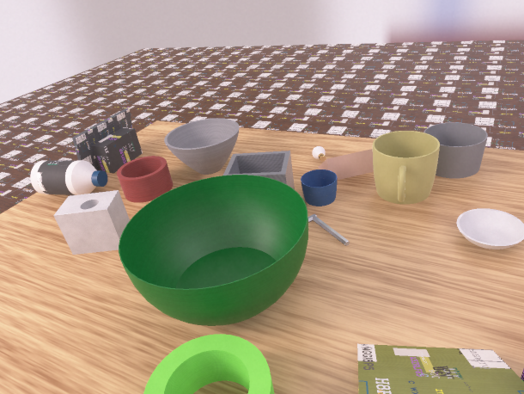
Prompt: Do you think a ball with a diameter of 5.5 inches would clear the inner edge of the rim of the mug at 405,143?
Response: no

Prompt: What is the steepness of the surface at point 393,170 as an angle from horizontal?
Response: 88°

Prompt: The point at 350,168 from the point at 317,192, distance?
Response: 4.3 inches

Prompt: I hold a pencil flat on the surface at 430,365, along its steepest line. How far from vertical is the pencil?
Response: 56°

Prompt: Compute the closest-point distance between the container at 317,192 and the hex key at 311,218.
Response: 1.1 inches

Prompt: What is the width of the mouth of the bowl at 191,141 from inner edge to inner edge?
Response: 5.3 inches

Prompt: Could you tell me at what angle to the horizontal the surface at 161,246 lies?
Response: 63°

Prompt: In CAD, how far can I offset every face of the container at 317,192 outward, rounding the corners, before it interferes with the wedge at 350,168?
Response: 0.9 inches

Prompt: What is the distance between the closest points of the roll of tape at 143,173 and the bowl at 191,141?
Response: 0.7 inches

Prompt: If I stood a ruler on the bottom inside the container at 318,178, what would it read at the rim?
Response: 1.3 inches

